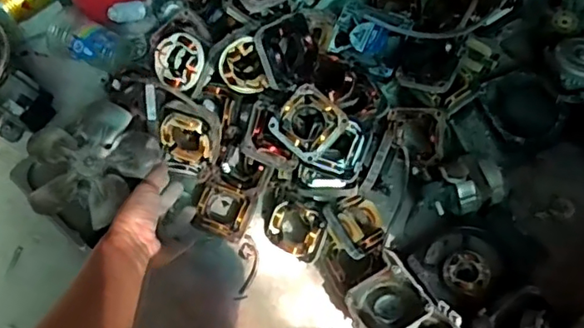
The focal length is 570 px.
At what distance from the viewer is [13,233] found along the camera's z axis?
0.821 m

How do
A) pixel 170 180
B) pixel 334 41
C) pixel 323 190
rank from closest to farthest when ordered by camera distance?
pixel 170 180 < pixel 323 190 < pixel 334 41

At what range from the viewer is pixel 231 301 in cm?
79.4

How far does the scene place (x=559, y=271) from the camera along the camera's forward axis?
2.580ft

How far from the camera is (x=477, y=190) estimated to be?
0.767 m

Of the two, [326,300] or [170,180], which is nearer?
[170,180]

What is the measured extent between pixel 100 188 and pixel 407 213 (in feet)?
1.414

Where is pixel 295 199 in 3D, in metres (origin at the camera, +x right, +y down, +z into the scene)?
(0.005, 0.048, 0.779)

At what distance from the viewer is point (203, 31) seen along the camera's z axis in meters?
0.833

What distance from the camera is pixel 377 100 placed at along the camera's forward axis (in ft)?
2.690

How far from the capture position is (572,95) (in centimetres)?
81.2

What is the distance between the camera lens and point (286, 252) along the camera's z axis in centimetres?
81.5

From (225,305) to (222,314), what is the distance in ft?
0.039

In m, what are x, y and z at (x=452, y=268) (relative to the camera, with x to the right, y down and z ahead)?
(0.216, 0.141, 0.778)

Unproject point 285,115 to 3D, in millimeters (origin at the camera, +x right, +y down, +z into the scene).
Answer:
(-8, -63, 746)

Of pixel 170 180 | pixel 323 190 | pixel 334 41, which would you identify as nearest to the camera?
pixel 170 180

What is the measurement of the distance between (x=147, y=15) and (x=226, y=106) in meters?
0.258

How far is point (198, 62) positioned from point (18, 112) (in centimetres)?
26.5

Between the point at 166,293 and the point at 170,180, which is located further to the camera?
the point at 166,293

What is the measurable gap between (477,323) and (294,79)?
1.238 feet

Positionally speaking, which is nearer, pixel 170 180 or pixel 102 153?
pixel 170 180

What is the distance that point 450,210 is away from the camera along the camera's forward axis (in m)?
0.786

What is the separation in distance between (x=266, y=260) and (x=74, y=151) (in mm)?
310
